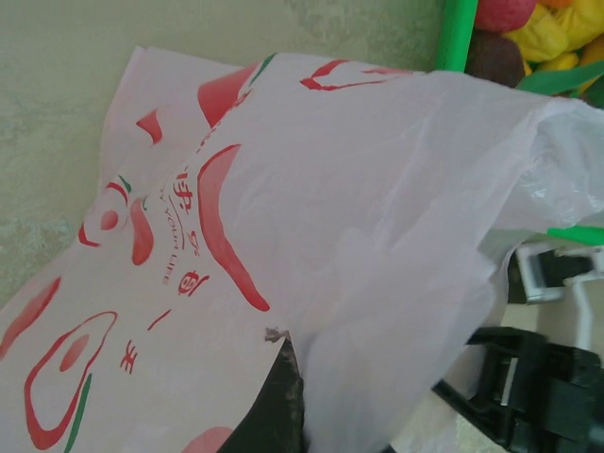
Please report the distance between the lens and point x=401, y=55. Tell me briefly.
From the viewpoint of this photo, point x=401, y=55 is 0.394 metres away.
Point x=555, y=37 or point x=48, y=57, which one's closer? Tell me briefly.
Of point x=555, y=37 and point x=48, y=57, the one nearer the lens is point x=48, y=57.
Quick one: depth of point x=381, y=45? Tell me briefly.
The estimated depth of point x=381, y=45 from the camera is 0.389 metres.
Depth estimate for point x=64, y=82, please. Tell me briefly.
In this image, the depth of point x=64, y=82 is roughly 0.324 metres.
Estimate the camera's range to point x=96, y=169. Tell me briefly.
The depth of point x=96, y=169 is 0.329 metres.
camera to point x=288, y=43 distance pls
Tell me briefly.
Point x=288, y=43 has a depth from the camera of 0.367 metres.
